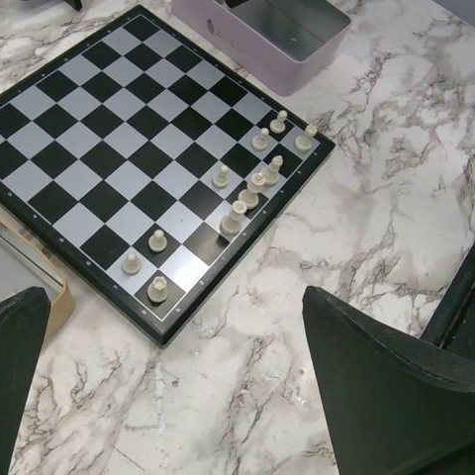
Query: Planning a pinch grasp on the board at pixel <102, 142>: how wide is it, in centimeters? No need to be exact. Spell it out.
Result: twenty-eight centimetres
Query: Checking: how far is the white pawn at pixel <259, 141> from the board at pixel <102, 142>, in centimeters? No need to be exact. Spell it out.
Result: sixteen centimetres
